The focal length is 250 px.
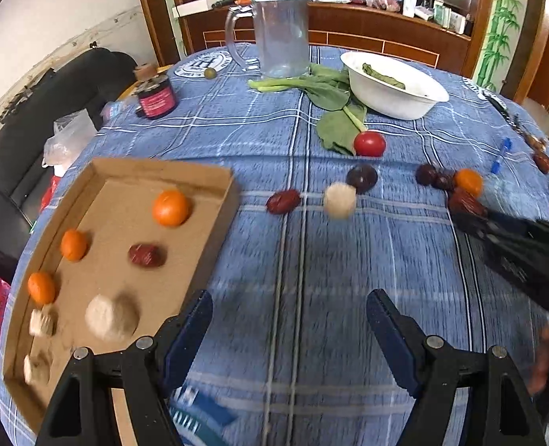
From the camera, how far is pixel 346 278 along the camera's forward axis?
0.554ft

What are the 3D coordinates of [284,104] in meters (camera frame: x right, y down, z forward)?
(0.012, -0.153, 0.289)

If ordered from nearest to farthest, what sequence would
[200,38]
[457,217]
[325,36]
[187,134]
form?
[457,217], [187,134], [325,36], [200,38]

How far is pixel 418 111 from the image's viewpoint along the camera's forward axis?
24.2cm

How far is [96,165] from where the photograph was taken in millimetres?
234

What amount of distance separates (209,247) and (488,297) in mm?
232

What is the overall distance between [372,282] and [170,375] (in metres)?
0.148

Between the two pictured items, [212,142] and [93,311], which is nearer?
[93,311]

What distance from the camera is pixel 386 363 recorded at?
13.2cm

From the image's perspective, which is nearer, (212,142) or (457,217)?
(457,217)

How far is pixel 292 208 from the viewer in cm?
20.3

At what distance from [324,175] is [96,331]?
23.4cm

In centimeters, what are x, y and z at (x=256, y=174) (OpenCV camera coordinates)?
(-1.8, -4.7, 23.3)

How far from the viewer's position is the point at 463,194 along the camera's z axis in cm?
17.6

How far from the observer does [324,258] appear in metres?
0.180

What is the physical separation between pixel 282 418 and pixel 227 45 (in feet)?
1.400

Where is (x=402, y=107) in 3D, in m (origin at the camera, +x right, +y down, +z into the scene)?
(0.150, -0.140, 0.240)

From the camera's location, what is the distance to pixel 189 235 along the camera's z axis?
200 millimetres

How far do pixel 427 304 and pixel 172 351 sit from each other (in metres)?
0.170

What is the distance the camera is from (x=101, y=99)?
807 mm

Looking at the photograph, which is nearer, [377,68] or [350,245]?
[350,245]

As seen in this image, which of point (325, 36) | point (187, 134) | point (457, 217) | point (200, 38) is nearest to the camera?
point (457, 217)

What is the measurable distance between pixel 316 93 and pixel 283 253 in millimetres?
230
